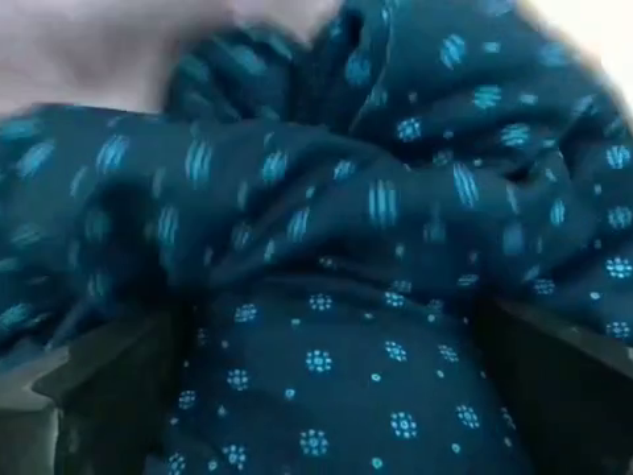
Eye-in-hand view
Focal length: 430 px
estimated 3D distance, pixel (x=276, y=376) to pixel (x=340, y=297): 2.1 centimetres
camera range to pixel (x=85, y=174): 7.9 centimetres
pixel (x=623, y=356) camera depth: 7.3 centimetres
viewer distance to pixel (x=276, y=376): 8.2 centimetres
sensor-to-pixel (x=340, y=297) distance: 9.1 centimetres
d(pixel (x=85, y=174), pixel (x=437, y=223)): 7.0 centimetres
pixel (x=484, y=308) camera range: 10.3 centimetres
